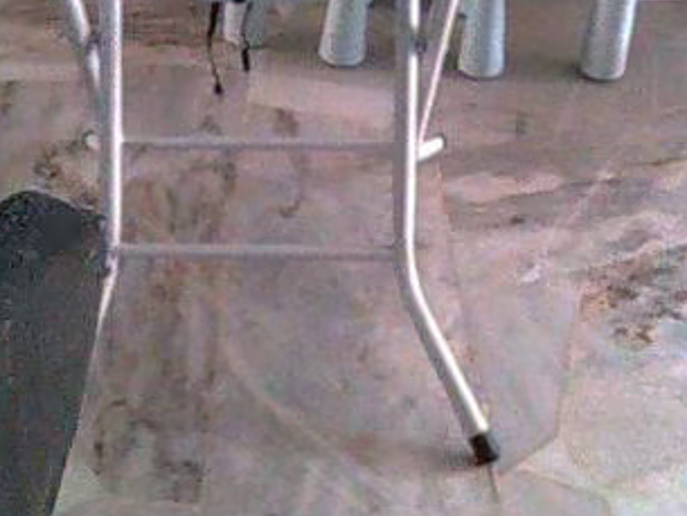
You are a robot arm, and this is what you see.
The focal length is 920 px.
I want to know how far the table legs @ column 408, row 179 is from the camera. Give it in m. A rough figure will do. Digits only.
1.01
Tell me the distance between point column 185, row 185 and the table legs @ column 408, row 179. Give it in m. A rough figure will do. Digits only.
0.45
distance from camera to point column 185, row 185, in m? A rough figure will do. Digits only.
1.34
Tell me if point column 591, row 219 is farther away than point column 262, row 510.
Yes.
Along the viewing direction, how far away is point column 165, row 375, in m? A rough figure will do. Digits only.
1.08
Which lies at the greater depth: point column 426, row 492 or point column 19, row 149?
point column 19, row 149
